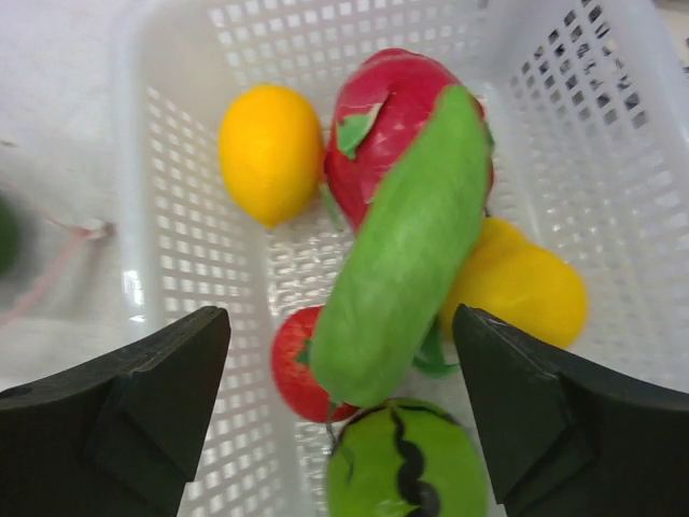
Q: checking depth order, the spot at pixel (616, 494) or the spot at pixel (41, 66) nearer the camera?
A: The spot at pixel (616, 494)
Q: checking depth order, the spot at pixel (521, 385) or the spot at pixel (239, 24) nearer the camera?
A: The spot at pixel (521, 385)
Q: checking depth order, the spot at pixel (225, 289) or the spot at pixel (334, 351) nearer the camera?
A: The spot at pixel (334, 351)
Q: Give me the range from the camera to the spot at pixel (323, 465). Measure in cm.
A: 25.3 centimeters
